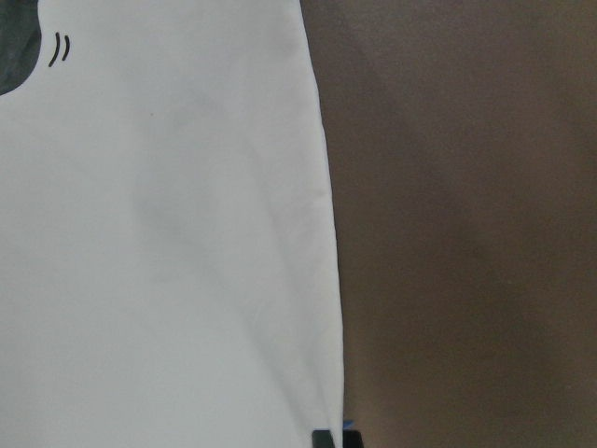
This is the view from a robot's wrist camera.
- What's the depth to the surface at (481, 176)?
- ~210 mm
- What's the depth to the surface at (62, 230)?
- ~257 mm
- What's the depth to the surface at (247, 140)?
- ~235 mm
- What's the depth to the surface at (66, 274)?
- ~254 mm
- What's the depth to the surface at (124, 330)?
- ~244 mm
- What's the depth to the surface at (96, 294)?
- ~249 mm
